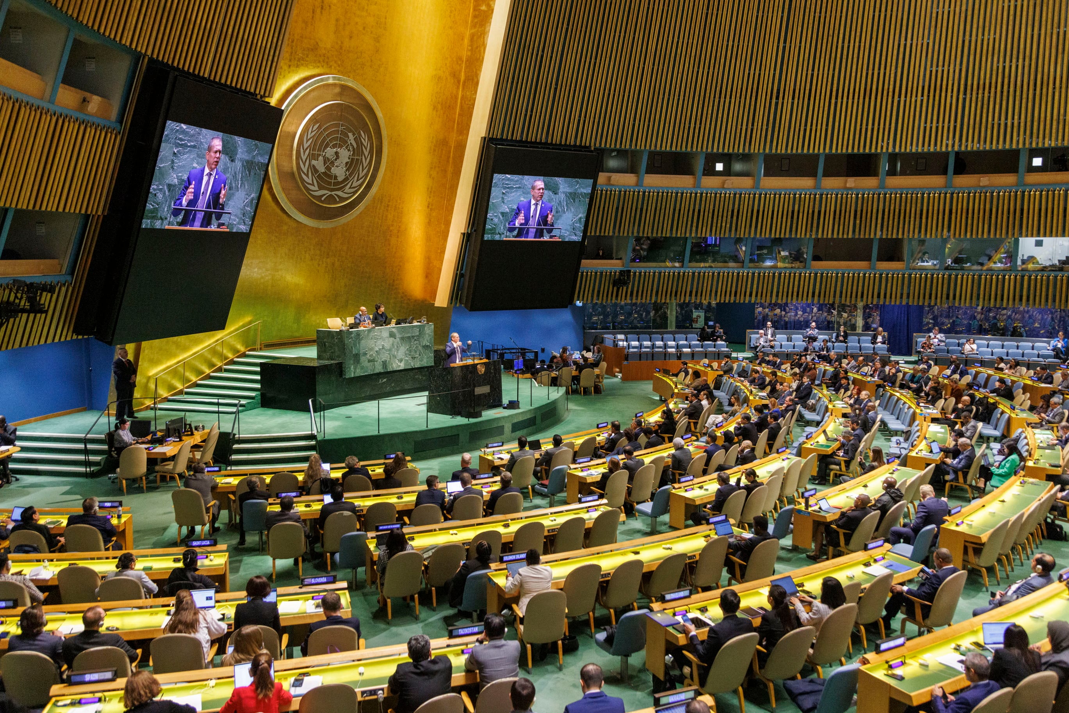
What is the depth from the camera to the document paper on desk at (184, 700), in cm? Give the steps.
Edges: (163, 696), (200, 711)
True span parallel to the image plane ~ 25.1 cm
Span in the image = sqrt((200 - 163)**2 + (711 - 696)**2) = 40 px
Focal length ~ 780 px
Distance = focal length * true span / span in the image = 780 * 25.1 / 40 = 489.4 cm
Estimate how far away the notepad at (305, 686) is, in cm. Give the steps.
Edges: (290, 693), (320, 675)
True span parallel to the image plane ~ 22.8 cm
Span in the image = sqrt((320 - 290)**2 + (693 - 675)**2) = 35 px
Distance = focal length * true span / span in the image = 780 * 22.8 / 35 = 508.1 cm
